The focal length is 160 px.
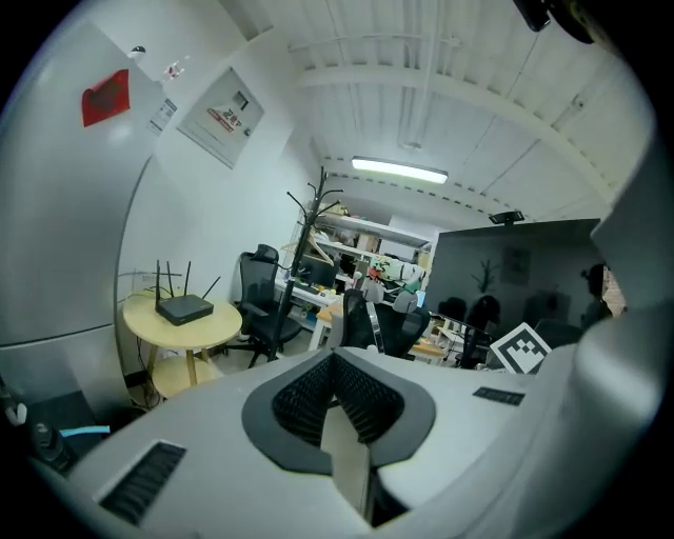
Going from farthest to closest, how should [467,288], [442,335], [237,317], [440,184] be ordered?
[440,184], [442,335], [467,288], [237,317]

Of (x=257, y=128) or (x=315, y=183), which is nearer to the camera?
(x=257, y=128)

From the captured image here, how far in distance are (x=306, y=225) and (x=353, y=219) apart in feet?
4.462

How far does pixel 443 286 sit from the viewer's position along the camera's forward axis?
114.8 cm

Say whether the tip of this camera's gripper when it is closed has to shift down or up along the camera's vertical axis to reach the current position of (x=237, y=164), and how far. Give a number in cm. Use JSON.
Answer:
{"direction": "up", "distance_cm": 78.4}

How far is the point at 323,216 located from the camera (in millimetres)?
2409

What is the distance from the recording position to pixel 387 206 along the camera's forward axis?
2858 mm

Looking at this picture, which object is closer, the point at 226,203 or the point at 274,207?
the point at 226,203

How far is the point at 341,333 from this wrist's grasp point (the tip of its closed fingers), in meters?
1.030

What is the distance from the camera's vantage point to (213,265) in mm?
1030

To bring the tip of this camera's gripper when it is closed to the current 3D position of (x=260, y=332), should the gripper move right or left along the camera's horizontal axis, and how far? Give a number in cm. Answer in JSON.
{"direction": "left", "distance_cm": 59.4}

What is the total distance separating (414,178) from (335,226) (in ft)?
5.460

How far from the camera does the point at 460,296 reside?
98.1 cm

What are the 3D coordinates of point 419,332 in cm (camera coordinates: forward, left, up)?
(81.4, -49.2, -39.6)

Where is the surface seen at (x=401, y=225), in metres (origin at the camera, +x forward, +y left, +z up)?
(3.004, -1.348, 0.764)

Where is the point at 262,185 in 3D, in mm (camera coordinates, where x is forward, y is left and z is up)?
(1282, 648, 706)

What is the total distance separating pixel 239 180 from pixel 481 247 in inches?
73.14

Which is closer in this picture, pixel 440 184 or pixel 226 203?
pixel 226 203

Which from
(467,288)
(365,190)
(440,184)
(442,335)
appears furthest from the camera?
(365,190)

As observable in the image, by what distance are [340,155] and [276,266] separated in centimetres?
212.9

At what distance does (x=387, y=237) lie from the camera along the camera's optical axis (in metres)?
2.608

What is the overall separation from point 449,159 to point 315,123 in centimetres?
190.1

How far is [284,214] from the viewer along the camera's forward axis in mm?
2080

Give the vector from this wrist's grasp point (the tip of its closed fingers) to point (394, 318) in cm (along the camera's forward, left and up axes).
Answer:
(75.6, -34.0, -26.6)

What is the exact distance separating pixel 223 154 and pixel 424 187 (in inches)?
116.72

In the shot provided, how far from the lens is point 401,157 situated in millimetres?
1981

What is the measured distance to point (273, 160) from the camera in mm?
1282
